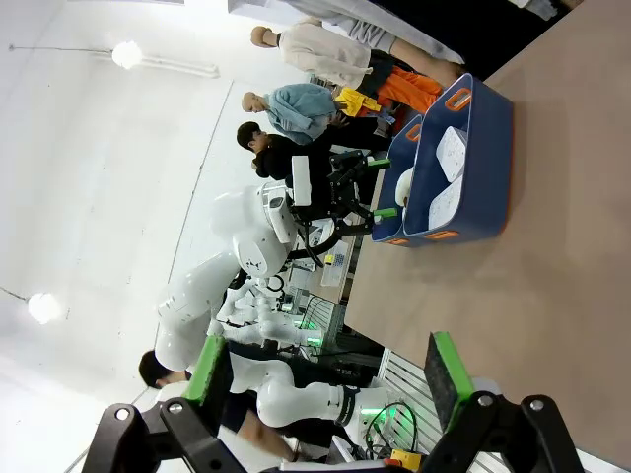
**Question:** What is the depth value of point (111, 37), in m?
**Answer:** Maybe 3.607 metres.

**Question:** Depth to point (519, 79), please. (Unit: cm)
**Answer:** Around 51.1 centimetres.

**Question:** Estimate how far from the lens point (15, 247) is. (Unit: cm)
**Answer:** Close to 347.4 centimetres.

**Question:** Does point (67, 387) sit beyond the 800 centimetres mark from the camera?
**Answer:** no

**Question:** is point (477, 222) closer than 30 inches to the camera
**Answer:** yes

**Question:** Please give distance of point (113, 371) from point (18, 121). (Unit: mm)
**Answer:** Roughly 3629 millimetres in a straight line.

